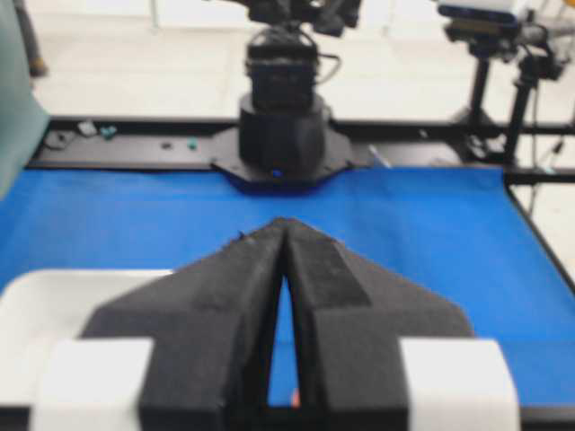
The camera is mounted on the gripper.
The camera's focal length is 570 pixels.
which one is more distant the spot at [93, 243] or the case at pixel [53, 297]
That would be the spot at [93, 243].

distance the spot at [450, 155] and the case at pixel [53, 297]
Approximately 60.2cm.

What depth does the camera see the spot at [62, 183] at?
Maybe 77.2cm.

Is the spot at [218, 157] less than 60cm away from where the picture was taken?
No

